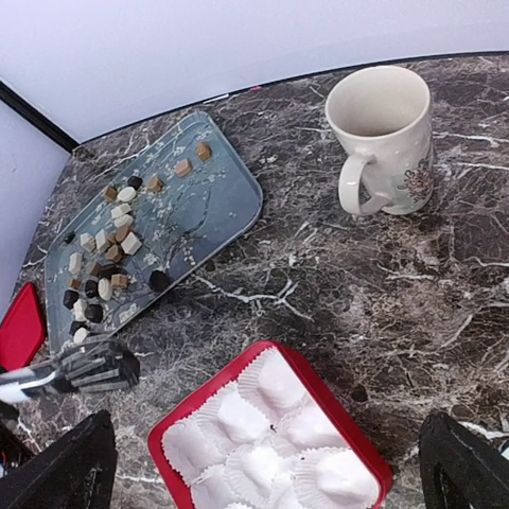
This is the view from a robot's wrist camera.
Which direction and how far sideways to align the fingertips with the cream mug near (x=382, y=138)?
8.9 cm to the right

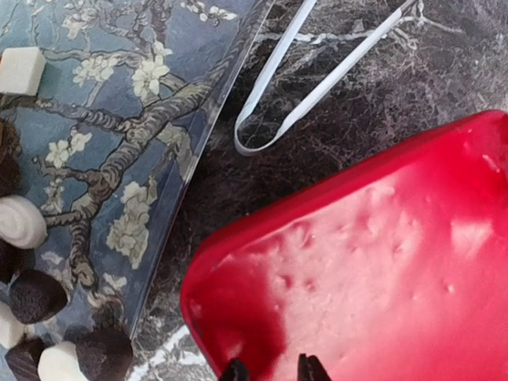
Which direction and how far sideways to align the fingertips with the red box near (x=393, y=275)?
4.6 cm to the right

